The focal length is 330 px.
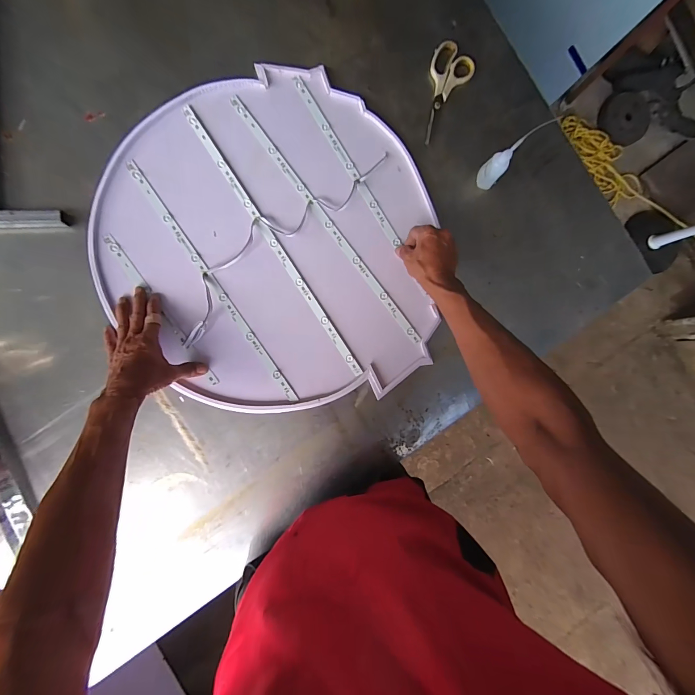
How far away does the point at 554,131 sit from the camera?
64.6cm

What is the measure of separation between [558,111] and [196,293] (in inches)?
73.46

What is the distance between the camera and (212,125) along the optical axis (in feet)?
1.801

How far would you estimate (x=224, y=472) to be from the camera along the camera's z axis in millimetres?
548

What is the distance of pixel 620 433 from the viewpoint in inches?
60.27

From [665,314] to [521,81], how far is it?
145.2 centimetres

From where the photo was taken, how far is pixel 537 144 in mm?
646

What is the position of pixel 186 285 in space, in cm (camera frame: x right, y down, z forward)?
(-26.0, -10.1, 53.8)

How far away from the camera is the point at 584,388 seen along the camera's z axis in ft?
4.955

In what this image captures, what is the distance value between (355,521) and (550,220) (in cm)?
61.8

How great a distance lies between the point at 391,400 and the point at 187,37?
0.693 meters

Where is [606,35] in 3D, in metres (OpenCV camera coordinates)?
(0.895, -1.081, 1.153)

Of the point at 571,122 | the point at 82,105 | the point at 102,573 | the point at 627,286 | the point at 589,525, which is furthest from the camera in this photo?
the point at 571,122

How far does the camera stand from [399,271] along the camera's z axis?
0.578 m

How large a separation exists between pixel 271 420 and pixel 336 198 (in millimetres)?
398

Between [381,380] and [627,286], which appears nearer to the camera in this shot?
[381,380]

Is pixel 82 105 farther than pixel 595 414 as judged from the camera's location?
No

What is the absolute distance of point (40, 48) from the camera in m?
0.504

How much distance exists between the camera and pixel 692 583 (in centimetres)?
18.1

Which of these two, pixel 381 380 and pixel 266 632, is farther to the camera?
pixel 381 380

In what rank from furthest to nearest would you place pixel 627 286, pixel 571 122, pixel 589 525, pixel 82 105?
pixel 571 122 > pixel 627 286 > pixel 82 105 > pixel 589 525

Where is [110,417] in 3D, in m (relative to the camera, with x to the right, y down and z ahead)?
(-0.285, 0.084, 0.400)

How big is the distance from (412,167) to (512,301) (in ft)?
1.017
